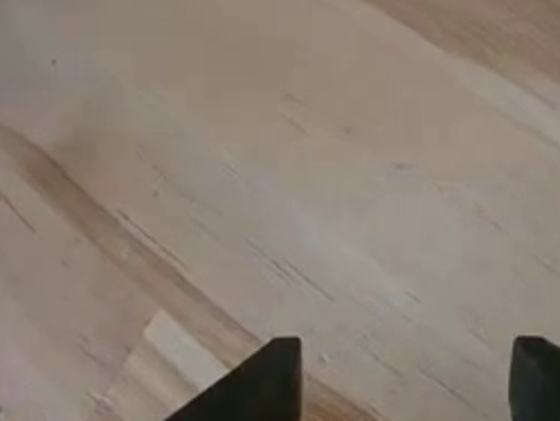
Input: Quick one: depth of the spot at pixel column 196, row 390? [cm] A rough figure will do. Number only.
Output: 19
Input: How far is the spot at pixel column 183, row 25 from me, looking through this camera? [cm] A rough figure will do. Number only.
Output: 21
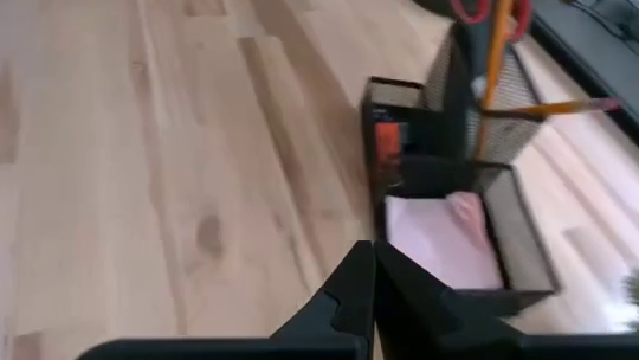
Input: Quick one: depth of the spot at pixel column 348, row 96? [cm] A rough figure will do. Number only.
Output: 38
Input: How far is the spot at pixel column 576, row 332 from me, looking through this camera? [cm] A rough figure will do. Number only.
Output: 27
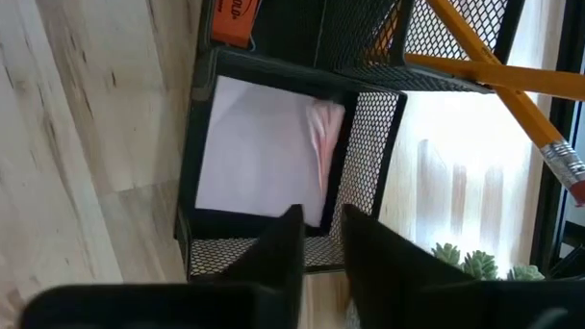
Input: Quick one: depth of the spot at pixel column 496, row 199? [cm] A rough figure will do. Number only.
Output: 31
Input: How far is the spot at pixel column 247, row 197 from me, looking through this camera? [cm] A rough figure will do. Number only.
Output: 19
